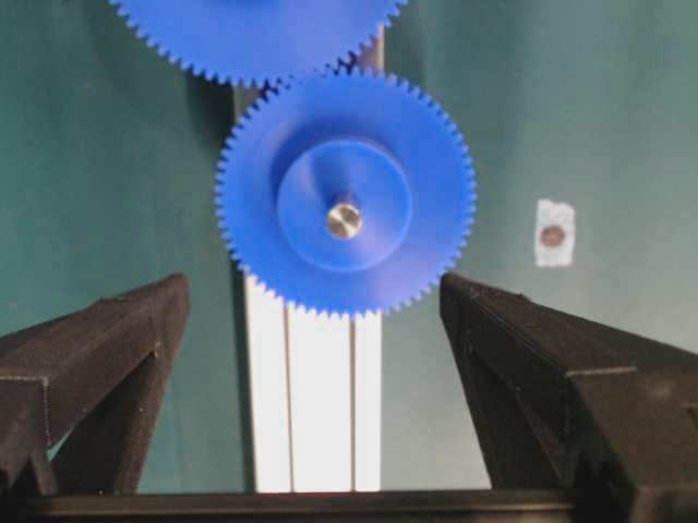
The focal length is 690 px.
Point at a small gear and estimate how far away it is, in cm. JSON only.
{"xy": [345, 187], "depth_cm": 25.7}
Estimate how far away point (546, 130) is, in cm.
31.0
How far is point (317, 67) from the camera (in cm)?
25.4
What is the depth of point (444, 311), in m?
0.16
